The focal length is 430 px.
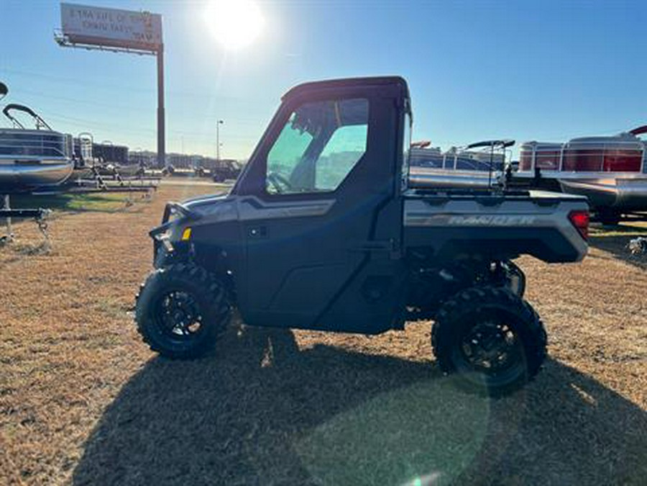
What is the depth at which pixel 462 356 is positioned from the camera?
10.4 feet

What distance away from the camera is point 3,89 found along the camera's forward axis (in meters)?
13.6

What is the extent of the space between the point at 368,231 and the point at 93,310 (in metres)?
3.34

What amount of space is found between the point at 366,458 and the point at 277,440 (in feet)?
1.80

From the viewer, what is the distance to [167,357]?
3486mm

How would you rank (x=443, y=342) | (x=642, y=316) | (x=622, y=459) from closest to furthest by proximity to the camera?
(x=622, y=459), (x=443, y=342), (x=642, y=316)

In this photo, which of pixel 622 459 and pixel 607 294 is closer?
pixel 622 459

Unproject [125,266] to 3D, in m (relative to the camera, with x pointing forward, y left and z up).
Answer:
(6.54, 3.04, -0.35)

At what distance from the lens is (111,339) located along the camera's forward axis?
397 centimetres

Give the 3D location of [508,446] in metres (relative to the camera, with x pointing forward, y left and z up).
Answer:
(2.58, -1.12, -1.23)

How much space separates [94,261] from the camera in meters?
6.76

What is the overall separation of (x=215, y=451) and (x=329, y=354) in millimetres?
1465

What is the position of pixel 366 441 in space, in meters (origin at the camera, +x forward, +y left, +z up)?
(2.60, -0.26, -1.21)

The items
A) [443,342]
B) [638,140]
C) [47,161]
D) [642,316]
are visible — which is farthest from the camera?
[47,161]

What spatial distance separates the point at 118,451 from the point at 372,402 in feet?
5.36

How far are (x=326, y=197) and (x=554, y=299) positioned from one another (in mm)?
3848

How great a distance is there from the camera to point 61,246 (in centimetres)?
770

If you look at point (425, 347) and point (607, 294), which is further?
point (607, 294)

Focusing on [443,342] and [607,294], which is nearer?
[443,342]

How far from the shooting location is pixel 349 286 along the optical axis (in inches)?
128

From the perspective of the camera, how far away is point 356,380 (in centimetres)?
332

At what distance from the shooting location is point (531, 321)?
118 inches

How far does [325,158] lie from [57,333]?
3.05 meters
